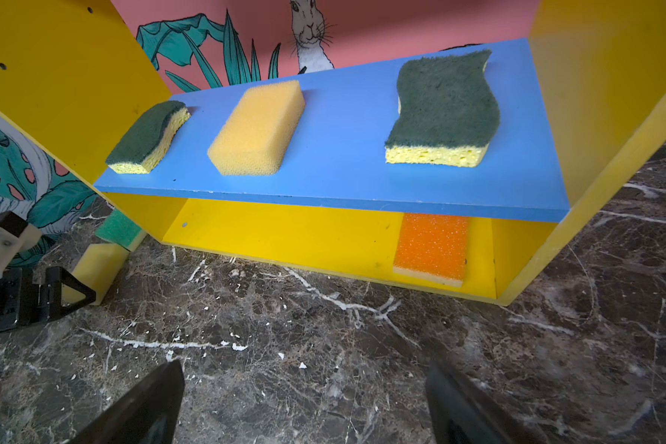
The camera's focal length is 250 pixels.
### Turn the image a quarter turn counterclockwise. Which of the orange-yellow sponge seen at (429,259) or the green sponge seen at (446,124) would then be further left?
the green sponge

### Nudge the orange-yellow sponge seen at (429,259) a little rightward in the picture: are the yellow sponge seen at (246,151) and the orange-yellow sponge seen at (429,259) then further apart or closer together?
further apart

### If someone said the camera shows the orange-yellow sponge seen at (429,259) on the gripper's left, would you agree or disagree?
disagree

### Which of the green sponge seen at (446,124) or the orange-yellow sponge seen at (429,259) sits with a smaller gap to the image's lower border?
the orange-yellow sponge

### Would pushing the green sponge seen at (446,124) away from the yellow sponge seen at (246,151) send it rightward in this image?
yes

